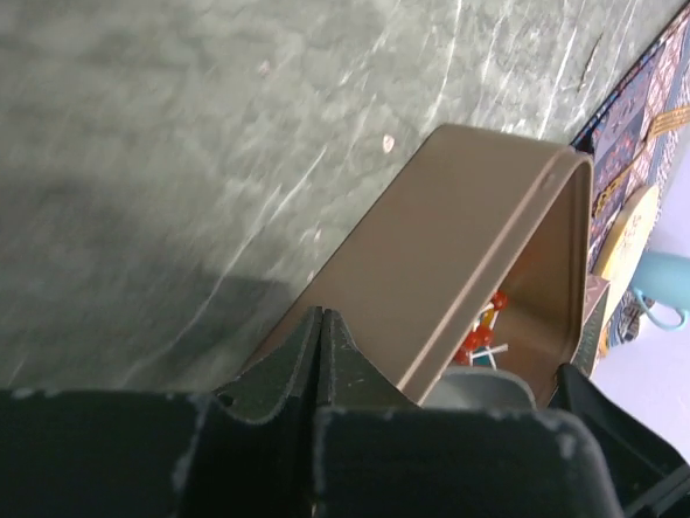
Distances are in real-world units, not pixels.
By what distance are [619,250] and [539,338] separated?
348 millimetres

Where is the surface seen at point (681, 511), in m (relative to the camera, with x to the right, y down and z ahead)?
(0.166, 0.124, 0.222)

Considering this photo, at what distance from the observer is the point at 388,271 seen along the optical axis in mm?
163

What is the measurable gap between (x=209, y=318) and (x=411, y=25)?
12.4 centimetres

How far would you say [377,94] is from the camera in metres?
0.163

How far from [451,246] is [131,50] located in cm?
11.1

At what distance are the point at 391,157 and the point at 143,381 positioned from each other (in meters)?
0.119

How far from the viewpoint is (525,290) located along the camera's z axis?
26.0cm

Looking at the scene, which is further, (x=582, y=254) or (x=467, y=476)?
(x=582, y=254)

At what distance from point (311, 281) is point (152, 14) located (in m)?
0.099

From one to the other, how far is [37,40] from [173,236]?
0.173 ft

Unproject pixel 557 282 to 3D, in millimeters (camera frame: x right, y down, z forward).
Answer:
(112, 12, 240)

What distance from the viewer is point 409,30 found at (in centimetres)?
16.4

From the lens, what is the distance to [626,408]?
81.8 cm

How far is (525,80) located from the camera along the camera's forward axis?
243 mm

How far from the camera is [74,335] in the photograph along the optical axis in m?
0.113

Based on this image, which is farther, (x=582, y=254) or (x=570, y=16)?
(x=570, y=16)

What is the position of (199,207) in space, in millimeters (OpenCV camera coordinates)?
(-40, -14, 127)

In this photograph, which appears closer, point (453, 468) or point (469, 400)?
point (453, 468)

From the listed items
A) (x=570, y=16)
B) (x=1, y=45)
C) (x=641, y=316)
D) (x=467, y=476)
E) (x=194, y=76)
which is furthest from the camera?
(x=641, y=316)

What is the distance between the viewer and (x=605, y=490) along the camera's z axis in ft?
0.101

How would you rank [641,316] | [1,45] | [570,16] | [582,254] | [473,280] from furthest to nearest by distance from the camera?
[641,316] > [570,16] > [582,254] > [473,280] > [1,45]

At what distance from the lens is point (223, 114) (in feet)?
0.401
